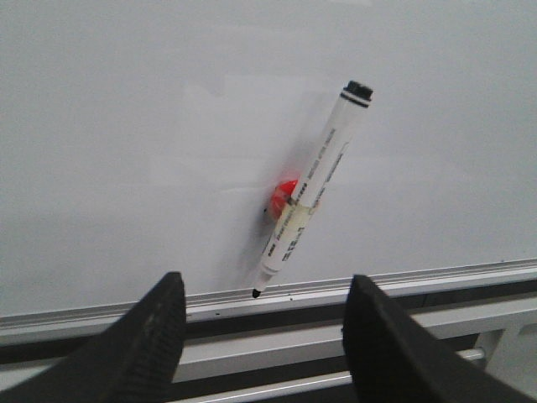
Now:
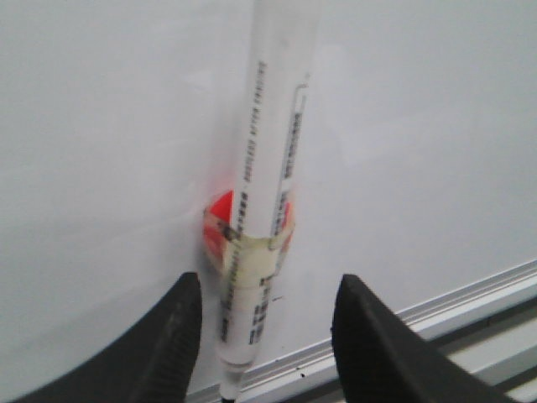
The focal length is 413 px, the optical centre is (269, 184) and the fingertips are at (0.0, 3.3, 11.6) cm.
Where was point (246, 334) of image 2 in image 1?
[282, 254]
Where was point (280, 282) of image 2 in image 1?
[304, 234]
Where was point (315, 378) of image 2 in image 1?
[297, 303]
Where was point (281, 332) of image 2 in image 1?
[288, 268]
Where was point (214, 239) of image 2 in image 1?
[278, 203]
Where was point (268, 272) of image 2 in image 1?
[303, 225]
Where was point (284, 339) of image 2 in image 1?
[288, 272]
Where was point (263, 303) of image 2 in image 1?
[296, 241]
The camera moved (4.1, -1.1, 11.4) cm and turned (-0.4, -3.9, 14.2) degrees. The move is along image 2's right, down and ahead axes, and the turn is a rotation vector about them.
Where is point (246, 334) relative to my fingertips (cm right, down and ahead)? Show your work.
Match in image 1: (282, 254)
Lens distortion: small
Corrected for the turn = (282, 254) rotated by (0.4, 3.9, -14.2) degrees = (326, 243)
Parallax in y = 243 - 334 = -91 px
Pixels from centre = 243 - 184 = 59 px
Depth = (focal length * move down - pixels from centre * move ahead) / parallax = (413 * (-1.1) - 59 * 11.4) / (-91) = (-454.3 - 672.6) / (-91) = -1126.9 / (-91) = 12.4 cm
Right of the camera = (x - centre x) * depth / focal length = (246 - 269) * 12.4 / 413 = -0.7 cm
Down from the camera = (y - centre y) * depth / focal length = (334 - 184) * 12.4 / 413 = 4.5 cm
Offset = (right, down, depth) - fingertips = (-0.7, 4.5, 12.4) - (0.0, 3.3, 11.6) = (-0.7, 1.2, 0.8) cm
Between the fingers? maybe
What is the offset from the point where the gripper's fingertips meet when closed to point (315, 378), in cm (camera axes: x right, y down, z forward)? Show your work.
Match in image 1: (297, 303)
Lens distortion: small
Corrected for the turn = (297, 303) rotated by (0.4, 3.9, -14.2) degrees = (353, 287)
Parallax in y = 287 - 378 = -91 px
Pixels from centre = 287 - 184 = 103 px
Depth = (focal length * move down - pixels from centre * move ahead) / parallax = (413 * (-1.1) - 103 * 11.4) / (-91) = (-454.3 - 1174.2) / (-91) = -1628.5 / (-91) = 17.9 cm
Right of the camera = (x - centre x) * depth / focal length = (315 - 269) * 17.9 / 413 = 2.0 cm
Down from the camera = (y - centre y) * depth / focal length = (378 - 184) * 17.9 / 413 = 8.4 cm
Offset = (right, down, depth) - fingertips = (2.0, 8.4, 17.9) - (0.0, 3.3, 11.6) = (2.0, 5.1, 6.3) cm
Between the fingers? no
